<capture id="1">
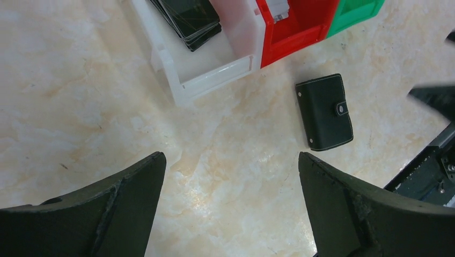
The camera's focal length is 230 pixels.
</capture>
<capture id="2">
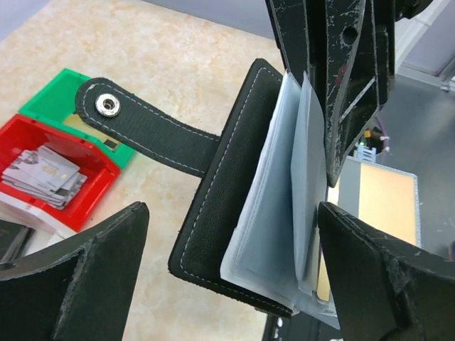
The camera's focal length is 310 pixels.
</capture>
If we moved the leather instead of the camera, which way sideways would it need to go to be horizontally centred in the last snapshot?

right

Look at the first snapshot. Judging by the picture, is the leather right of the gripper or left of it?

right

